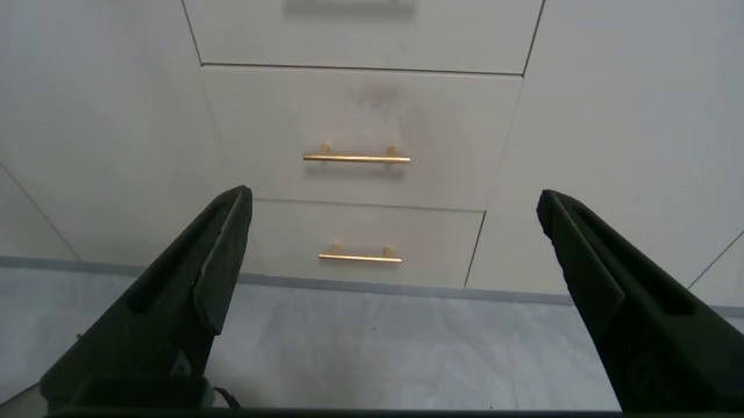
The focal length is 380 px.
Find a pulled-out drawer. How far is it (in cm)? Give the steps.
Location: (427, 237)
Edge pixels: (256, 238), (473, 250)
Apparent span = √((473 − 256)² + (250 − 238)²) = 217 px
True span ≈ 37.7 cm
Depth = focal length × true span ÷ apparent span = 380 × 37.7 ÷ 217 = 66.0 cm
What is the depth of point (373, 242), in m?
0.639
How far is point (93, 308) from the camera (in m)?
0.826
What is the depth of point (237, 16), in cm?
41.0
